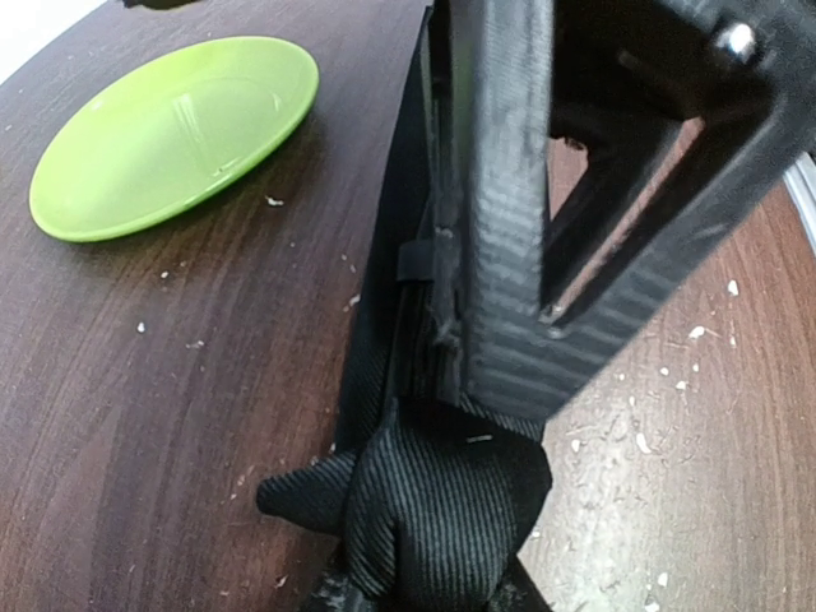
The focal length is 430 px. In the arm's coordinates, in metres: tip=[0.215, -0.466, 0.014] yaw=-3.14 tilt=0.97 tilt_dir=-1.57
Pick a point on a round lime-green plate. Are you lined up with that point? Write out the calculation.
Round lime-green plate: pixel (182, 126)
Spot straight below the gripper: (423, 541)
Error right in the image ≈ -0.120 m
Error up in the image ≈ 0.170 m
Image right, in the arm's axes = (cos(yaw), sin(yaw)) = (cos(-3.14), sin(-3.14)) = (-1.000, -0.002)
Image up, in the arm's axes = (-sin(yaw), cos(yaw)) = (0.002, -1.000)
Move = error right × image right + error up × image up = -0.120 × (-1.000, -0.002) + 0.170 × (0.002, -1.000) = (0.120, -0.170) m
New position = tip + move = (0.215, -0.466) + (0.120, -0.170) = (0.335, -0.636) m
Distance to move = √(0.120² + (-0.170)²) = 0.208 m
Lined up (within 0.02 m)? 0.208 ≥ 0.02, so no
